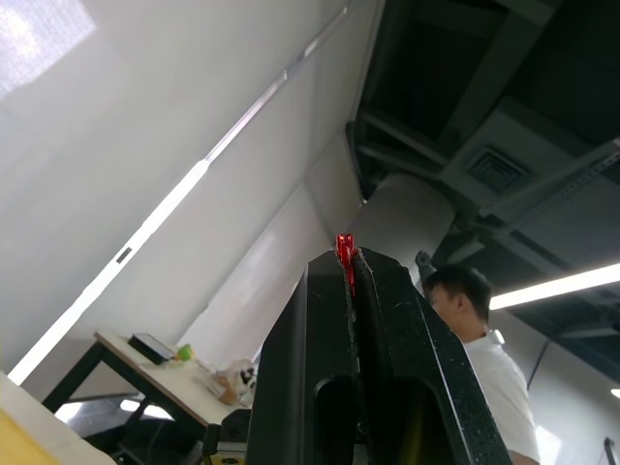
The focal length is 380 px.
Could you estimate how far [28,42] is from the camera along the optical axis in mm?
778

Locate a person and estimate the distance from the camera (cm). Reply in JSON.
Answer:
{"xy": [474, 319], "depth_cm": 114.0}

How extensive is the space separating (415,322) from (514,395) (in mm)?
1082

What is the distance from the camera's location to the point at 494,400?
939mm

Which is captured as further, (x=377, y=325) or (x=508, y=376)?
(x=508, y=376)

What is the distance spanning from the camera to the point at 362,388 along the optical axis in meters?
0.069

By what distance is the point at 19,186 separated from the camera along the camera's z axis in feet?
2.958

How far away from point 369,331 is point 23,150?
3.493 feet

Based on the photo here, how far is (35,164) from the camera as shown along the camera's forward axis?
0.905m

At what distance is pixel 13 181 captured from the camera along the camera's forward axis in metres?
0.884

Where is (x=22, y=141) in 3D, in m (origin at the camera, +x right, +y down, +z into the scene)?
(-0.657, -0.209, 0.858)

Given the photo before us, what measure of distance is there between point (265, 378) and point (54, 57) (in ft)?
3.380

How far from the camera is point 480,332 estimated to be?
1131mm

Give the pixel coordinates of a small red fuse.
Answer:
(345, 251)

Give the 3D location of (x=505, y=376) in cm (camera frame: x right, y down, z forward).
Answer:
(50.6, 37.0, 97.1)

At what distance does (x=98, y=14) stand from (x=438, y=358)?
1067 millimetres

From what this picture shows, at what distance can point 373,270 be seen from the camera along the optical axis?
0.263 feet
